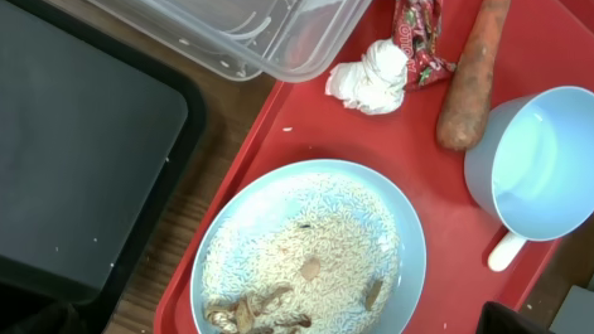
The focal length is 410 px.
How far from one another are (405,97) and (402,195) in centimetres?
7.5

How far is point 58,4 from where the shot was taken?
23.7 centimetres

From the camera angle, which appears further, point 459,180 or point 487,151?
point 459,180

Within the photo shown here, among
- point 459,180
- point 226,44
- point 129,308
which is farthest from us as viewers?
point 459,180

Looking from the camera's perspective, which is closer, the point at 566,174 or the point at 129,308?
the point at 129,308

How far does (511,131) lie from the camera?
13.74 inches

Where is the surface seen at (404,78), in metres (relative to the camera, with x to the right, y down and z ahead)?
(0.072, -0.060, 0.282)

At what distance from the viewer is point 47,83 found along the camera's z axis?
0.24m

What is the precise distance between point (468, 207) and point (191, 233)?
23.4 centimetres

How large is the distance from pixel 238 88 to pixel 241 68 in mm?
15

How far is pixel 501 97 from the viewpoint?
0.35 m

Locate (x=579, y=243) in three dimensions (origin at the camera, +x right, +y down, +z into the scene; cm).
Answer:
(27.8, 7.6, 40.8)

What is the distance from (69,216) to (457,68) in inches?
11.55

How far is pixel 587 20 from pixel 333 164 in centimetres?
25.8

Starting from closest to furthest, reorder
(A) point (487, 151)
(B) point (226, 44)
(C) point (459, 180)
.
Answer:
1. (B) point (226, 44)
2. (A) point (487, 151)
3. (C) point (459, 180)

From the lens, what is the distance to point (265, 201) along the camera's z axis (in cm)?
29.2

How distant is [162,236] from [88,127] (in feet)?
0.29

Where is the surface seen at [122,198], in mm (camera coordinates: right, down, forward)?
(-117, 21, 270)

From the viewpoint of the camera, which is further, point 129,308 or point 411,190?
point 411,190

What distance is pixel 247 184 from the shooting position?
0.29 m

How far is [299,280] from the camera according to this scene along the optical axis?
0.31 metres

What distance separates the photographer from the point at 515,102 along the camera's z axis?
32.5 cm

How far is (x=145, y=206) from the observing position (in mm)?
275
